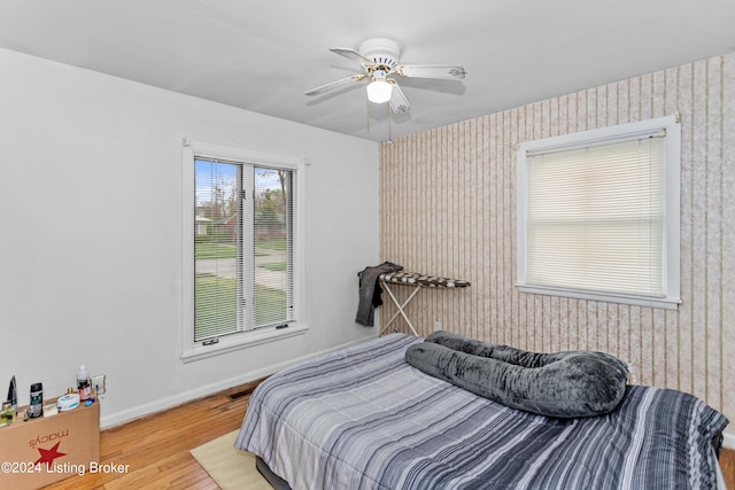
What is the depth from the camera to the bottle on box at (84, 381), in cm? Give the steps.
Edge pixels: (82, 365), (84, 401)
Real size across the line of sight ≈ 22.0 cm
Size in the image = sqrt((84 - 82)^2 + (401 - 365)^2) = 36 px
Focal length ≈ 360 px
Distance = focal length * real size / size in the image = 360 * 22.0 / 36 = 220.0 cm
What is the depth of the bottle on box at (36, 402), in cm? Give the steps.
Edge pixels: (36, 382), (35, 418)
Real size across the line of sight ≈ 19.6 cm
Size in the image = sqrt((36 - 35)^2 + (418 - 382)^2) = 36 px
Distance = focal length * real size / size in the image = 360 * 19.6 / 36 = 196.0 cm
